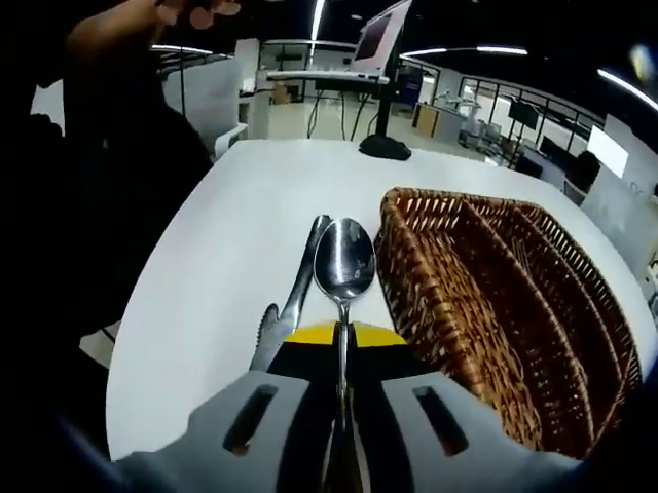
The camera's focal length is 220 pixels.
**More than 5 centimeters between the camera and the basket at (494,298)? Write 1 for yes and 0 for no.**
1

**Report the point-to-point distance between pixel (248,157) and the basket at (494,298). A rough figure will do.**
38 centimeters.

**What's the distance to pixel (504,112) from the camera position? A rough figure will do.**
364 centimeters.

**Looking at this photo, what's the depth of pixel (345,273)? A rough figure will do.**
14 centimeters.

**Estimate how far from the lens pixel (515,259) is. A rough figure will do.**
12 centimeters.

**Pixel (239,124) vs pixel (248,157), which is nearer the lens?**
Pixel (248,157).

